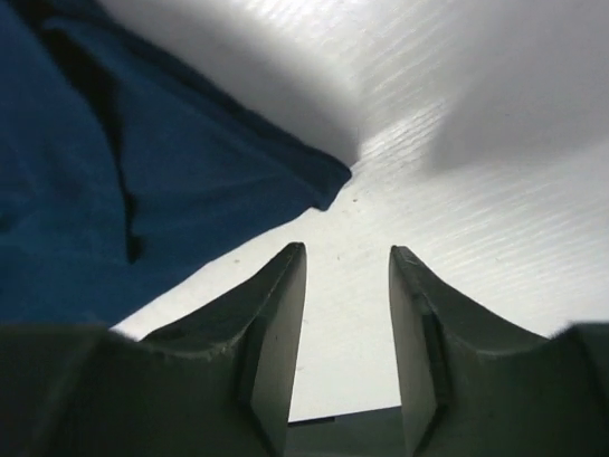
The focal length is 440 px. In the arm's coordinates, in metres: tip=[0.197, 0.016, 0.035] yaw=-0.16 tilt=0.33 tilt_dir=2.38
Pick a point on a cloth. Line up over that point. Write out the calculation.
Cloth: at (138, 173)
Going straight down, the gripper lands at: (371, 190)
Gap right in the picture ≈ -0.106 m
Gap up in the picture ≈ -0.008 m (measured in the arm's xy plane; from this camera angle, the point appears above the landing spot)
Picture right, in the arm's axes = (cos(yaw), sin(yaw)) = (cos(-0.16), sin(-0.16)) = (0.987, -0.159)
Picture up, in the arm's axes = (-sin(yaw), cos(yaw)) = (0.159, 0.987)
Move = gap right × picture right + gap up × picture up = -0.106 × (0.987, -0.159) + (-0.008) × (0.159, 0.987) = (-0.106, 0.009) m
Goal = tip + move = (0.197, 0.016) + (-0.106, 0.009) = (0.091, 0.025) m
Length of the move = √((-0.106)² + 0.009²) = 0.106 m
Already lined up (within 0.02 m)? 0.106 ≥ 0.02, so no
